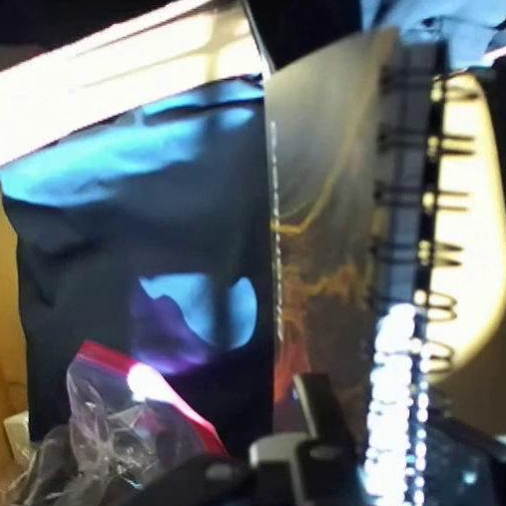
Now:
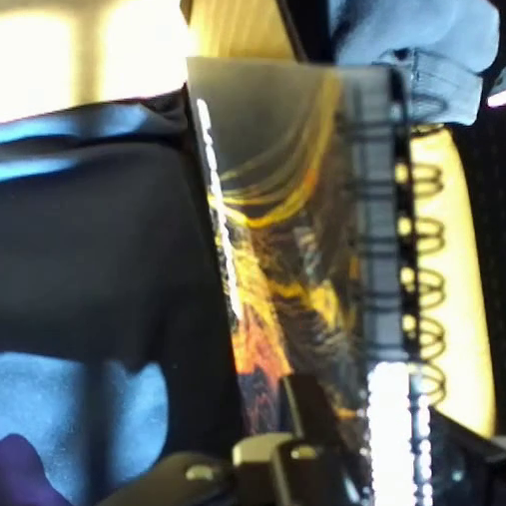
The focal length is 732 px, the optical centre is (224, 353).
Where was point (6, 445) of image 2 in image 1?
[161, 301]
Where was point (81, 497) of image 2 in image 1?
[209, 333]
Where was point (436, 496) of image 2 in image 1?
moved
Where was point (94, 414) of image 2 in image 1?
[215, 282]
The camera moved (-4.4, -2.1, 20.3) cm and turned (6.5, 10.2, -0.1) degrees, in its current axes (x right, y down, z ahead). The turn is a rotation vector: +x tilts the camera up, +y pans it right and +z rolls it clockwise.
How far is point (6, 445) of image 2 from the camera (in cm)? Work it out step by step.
Match in image 1: (161, 301)
Lens distortion: small
Corrected for the turn = (161, 301) rotated by (-6.5, -10.2, 0.1) degrees = (26, 384)
Disparity in y = 384 - 445 = -61 px
Pixels from centre = 384 - 353 = 31 px
Depth = (focal length * move down - pixels from centre * move ahead) / disparity = (732 * (-2.1) - 31 * 20.3) / (-61) = (-1537.2 - 629.3) / (-61) = -2166.5 / (-61) = 35.5 cm
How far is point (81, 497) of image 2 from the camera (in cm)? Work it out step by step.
Match in image 1: (209, 333)
Lens distortion: small
Corrected for the turn = (209, 333) rotated by (-6.5, -10.2, 0.1) degrees = (76, 417)
Disparity in y = 417 - 497 = -80 px
Pixels from centre = 417 - 353 = 64 px
Depth = (focal length * move down - pixels from centre * move ahead) / disparity = (732 * (-2.1) - 64 * 20.3) / (-80) = (-1537.2 - 1299.2) / (-80) = -2836.4 / (-80) = 35.5 cm
